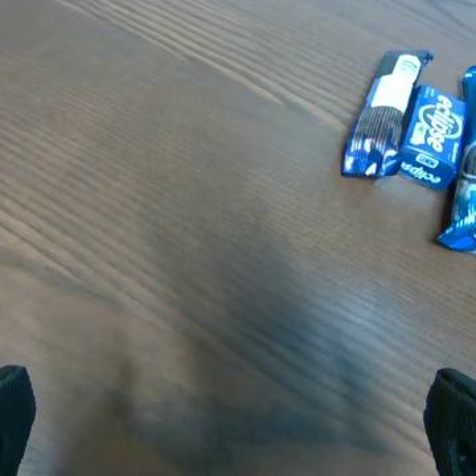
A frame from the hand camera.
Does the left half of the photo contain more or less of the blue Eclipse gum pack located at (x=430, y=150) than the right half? Less
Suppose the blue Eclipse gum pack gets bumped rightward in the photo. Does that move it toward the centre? No
